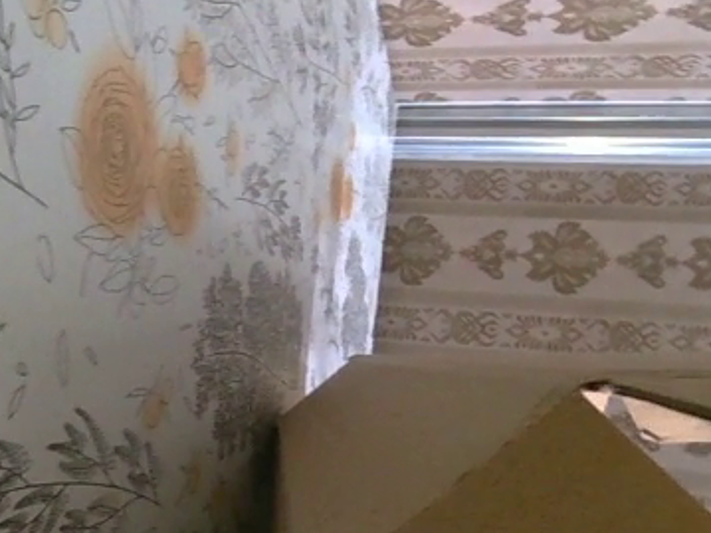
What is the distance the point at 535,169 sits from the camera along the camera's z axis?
0.754 metres

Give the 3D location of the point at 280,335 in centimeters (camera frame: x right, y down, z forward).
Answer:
(-3.6, 3.3, 36.3)

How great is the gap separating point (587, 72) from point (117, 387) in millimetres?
577

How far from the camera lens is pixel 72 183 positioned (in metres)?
0.174

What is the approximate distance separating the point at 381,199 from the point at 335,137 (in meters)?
0.202

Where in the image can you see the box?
(573,532)

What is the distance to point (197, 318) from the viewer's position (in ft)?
0.839

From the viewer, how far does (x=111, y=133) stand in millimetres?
192

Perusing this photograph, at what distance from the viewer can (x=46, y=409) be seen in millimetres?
166

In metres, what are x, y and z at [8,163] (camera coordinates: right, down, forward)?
(-0.070, -0.021, 0.150)

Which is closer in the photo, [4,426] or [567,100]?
[4,426]

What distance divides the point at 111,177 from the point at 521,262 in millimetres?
574

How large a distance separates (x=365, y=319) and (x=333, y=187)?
177 mm

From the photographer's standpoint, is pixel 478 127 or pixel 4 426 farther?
pixel 478 127

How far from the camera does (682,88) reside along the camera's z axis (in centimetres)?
69.5

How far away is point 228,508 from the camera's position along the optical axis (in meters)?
0.299

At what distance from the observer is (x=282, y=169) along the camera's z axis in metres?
0.352

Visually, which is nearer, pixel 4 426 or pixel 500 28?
pixel 4 426
